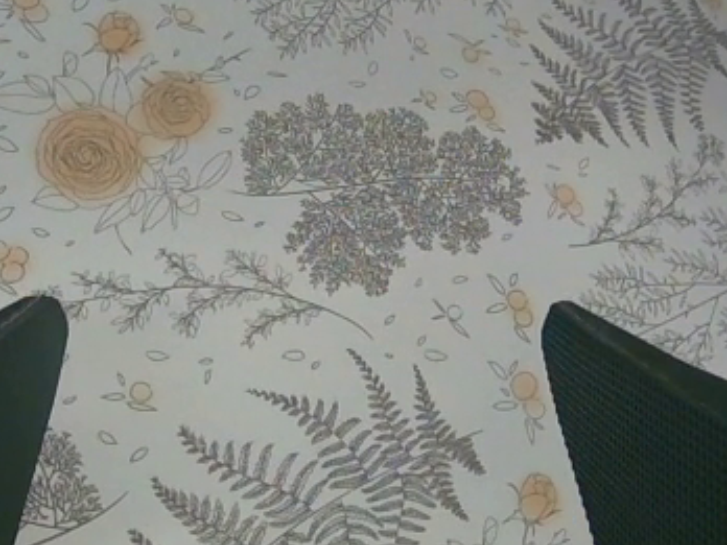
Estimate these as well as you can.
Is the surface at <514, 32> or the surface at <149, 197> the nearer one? the surface at <149, 197>
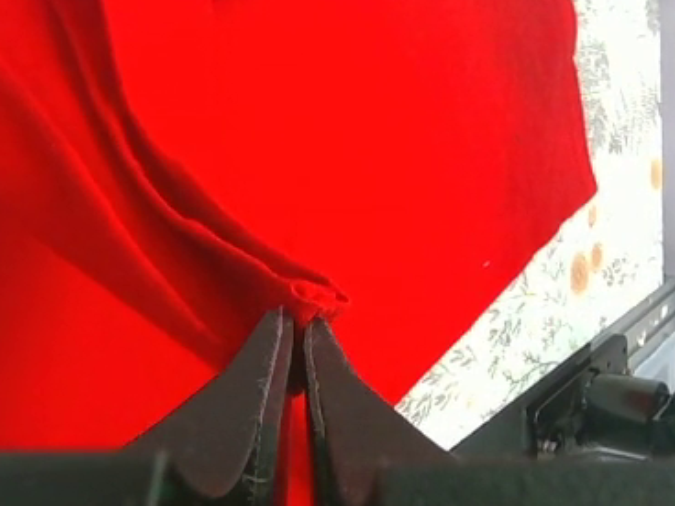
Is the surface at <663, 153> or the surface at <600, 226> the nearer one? the surface at <600, 226>
